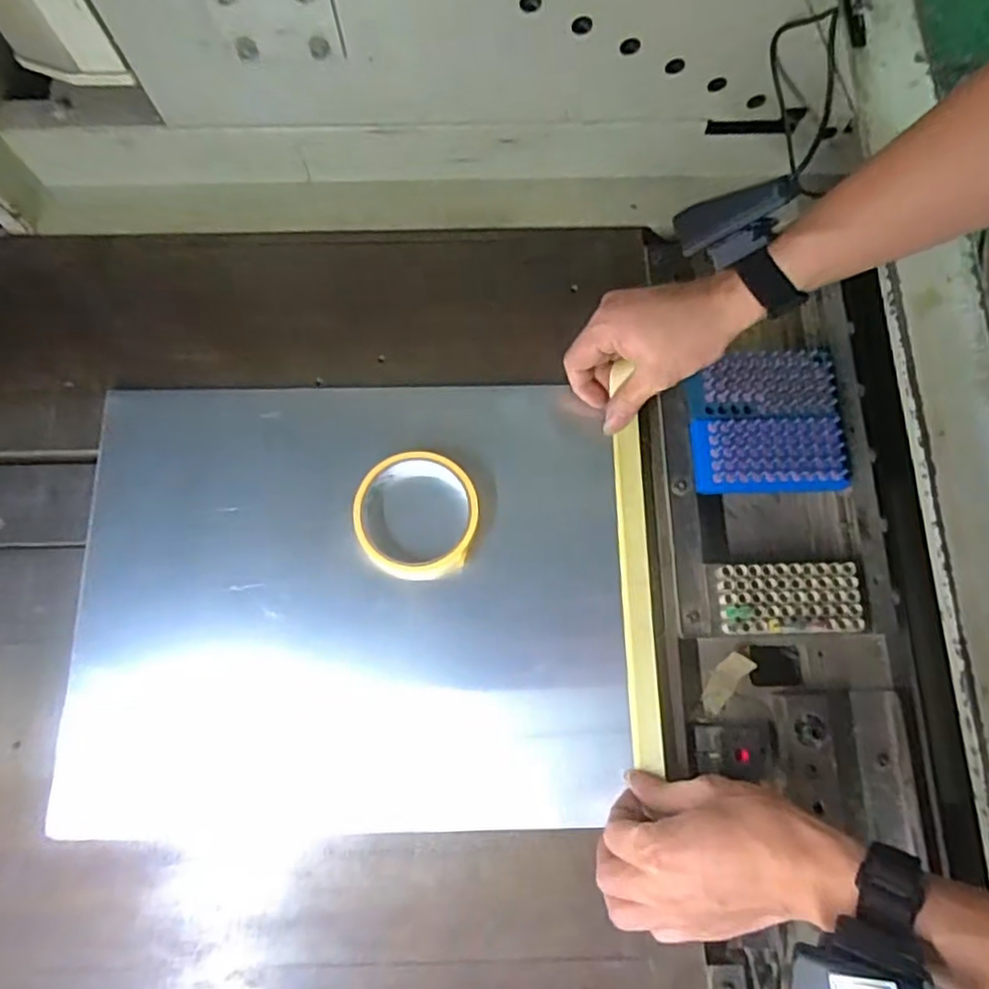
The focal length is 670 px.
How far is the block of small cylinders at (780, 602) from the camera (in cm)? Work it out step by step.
Endpoints: (716, 600), (863, 598)
Actual span ~ 10.9 cm
Apparent span = sqrt((863 - 716)**2 + (600 - 598)**2) = 147 px
Depth = focal length * actual span / apparent span = 670 * 10.9 / 147 = 49.7 cm
